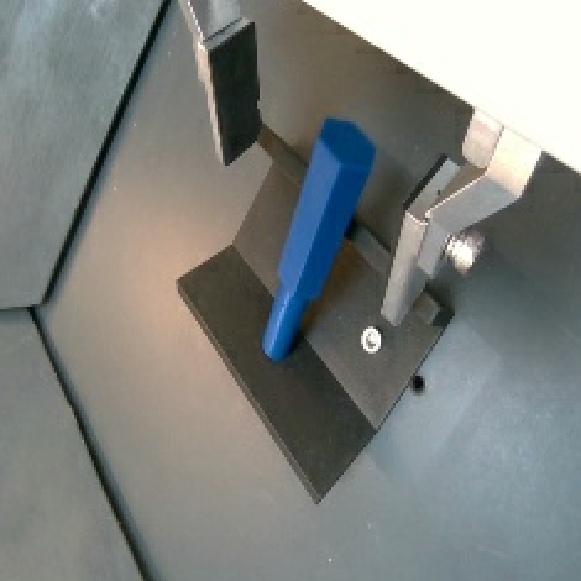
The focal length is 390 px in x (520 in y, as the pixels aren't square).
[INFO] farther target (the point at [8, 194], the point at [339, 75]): The point at [8, 194].
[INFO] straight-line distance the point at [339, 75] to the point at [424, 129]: 5.6 cm.
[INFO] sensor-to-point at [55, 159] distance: 31.0 cm.
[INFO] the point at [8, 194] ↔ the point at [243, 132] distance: 25.8 cm.
